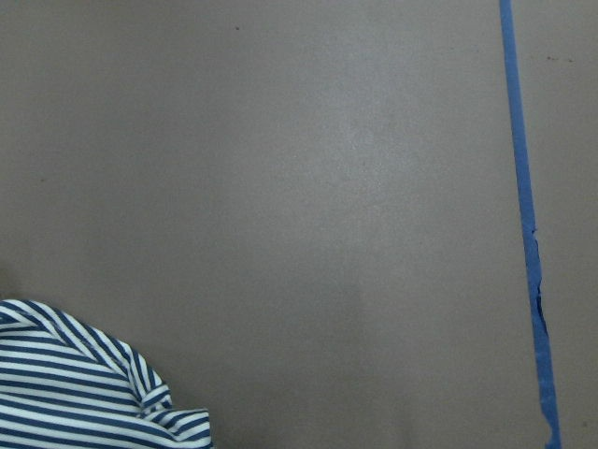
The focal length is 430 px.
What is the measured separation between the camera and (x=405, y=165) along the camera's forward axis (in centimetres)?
30.5

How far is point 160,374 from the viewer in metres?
0.25

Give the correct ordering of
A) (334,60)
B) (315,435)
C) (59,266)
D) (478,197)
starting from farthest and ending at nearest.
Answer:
(334,60) > (478,197) > (59,266) > (315,435)

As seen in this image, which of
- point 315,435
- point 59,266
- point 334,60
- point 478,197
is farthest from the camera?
point 334,60

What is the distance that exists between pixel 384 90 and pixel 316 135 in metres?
0.07

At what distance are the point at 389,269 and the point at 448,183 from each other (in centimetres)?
7.7

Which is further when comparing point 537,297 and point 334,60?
point 334,60

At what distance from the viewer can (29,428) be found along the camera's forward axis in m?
0.23

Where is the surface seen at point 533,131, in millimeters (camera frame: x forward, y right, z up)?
(321, 174, 68)

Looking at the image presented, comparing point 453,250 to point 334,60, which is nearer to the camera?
point 453,250

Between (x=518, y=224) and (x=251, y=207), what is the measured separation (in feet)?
0.60

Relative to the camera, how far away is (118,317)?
0.851 feet

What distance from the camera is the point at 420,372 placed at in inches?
10.27

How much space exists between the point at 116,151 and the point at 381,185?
0.598ft

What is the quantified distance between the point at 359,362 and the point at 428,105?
0.629ft

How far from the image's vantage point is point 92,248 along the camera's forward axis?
0.27 meters

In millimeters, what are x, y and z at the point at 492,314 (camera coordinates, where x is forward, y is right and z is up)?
(275, 123, -58)

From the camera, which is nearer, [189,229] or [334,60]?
[189,229]

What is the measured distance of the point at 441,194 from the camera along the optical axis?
11.80 inches

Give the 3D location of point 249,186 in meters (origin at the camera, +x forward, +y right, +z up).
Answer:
(0.292, -0.034, 0.025)

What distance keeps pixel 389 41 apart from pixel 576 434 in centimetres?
29.5

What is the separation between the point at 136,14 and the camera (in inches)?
12.96

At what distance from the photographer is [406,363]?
0.26 meters
